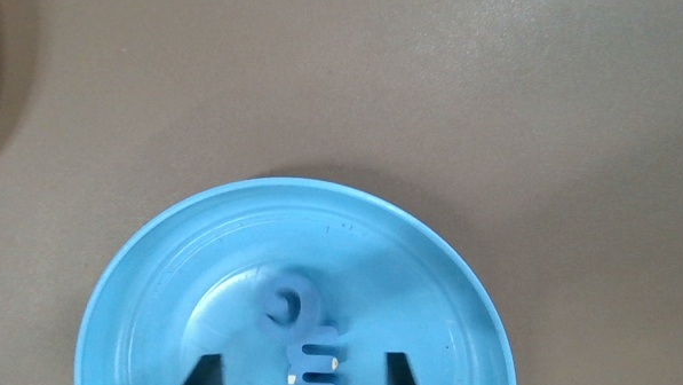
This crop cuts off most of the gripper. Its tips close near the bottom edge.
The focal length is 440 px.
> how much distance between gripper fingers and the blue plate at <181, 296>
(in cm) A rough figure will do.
8 centimeters
